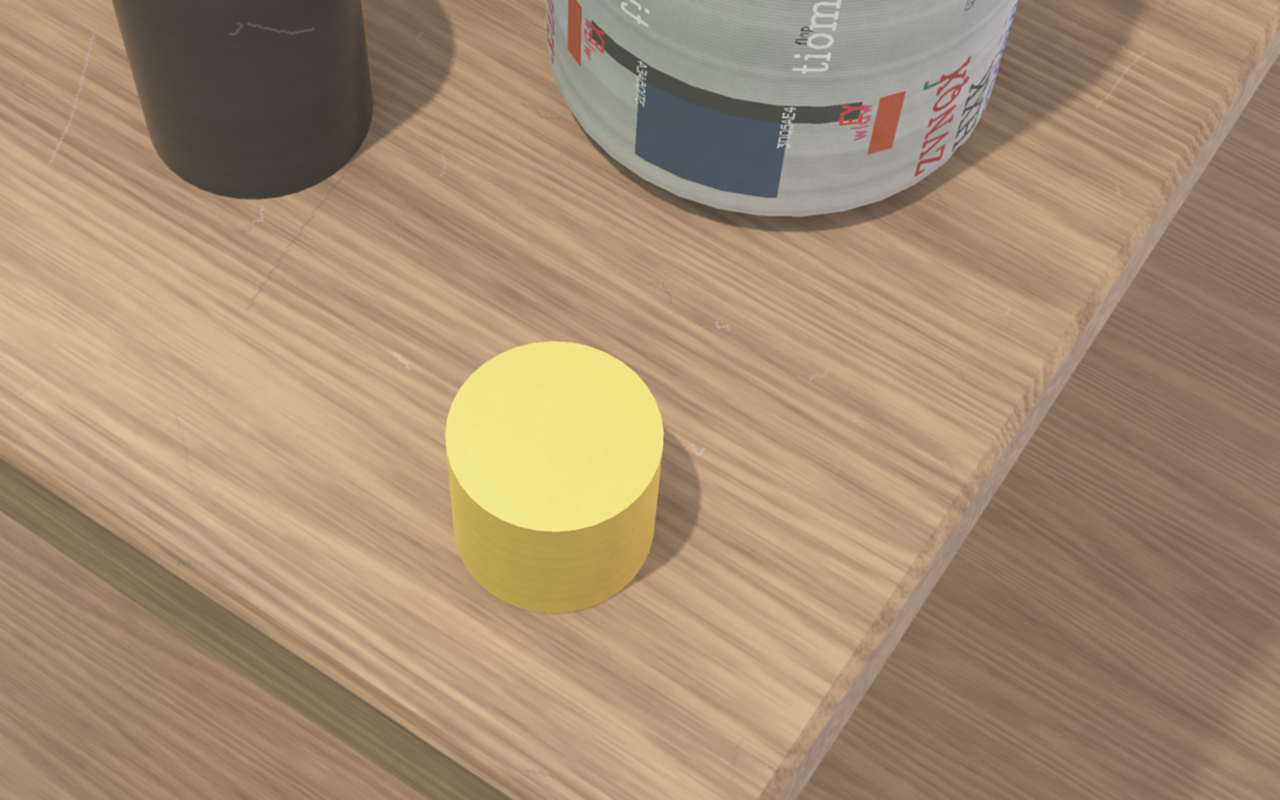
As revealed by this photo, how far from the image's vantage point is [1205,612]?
3.926 feet

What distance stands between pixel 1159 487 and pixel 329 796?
1.787ft

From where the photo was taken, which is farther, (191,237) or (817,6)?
(191,237)

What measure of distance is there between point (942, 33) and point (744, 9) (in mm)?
30

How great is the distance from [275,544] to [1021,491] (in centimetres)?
100.0

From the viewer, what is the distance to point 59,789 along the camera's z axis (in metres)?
1.111

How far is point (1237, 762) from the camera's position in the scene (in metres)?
1.149

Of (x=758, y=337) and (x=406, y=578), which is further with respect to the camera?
(x=758, y=337)

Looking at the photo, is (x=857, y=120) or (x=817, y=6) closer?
(x=817, y=6)

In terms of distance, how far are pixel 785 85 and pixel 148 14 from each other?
0.089 metres

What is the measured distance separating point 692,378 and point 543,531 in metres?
0.051

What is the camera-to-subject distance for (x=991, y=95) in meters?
0.323

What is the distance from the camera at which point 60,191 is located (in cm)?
30.6

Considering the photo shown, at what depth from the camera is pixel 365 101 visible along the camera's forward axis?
0.308 meters

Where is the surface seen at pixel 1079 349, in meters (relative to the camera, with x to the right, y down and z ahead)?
(0.071, -0.008, 0.316)

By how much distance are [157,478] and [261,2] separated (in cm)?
6.9

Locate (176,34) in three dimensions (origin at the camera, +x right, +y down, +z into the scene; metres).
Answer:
(-0.065, -0.051, 0.274)

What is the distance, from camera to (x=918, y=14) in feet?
0.875

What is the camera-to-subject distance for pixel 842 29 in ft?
0.869

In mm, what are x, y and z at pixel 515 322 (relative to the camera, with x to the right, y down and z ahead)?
(-19, -12, 297)

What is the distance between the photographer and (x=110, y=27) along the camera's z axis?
323 mm
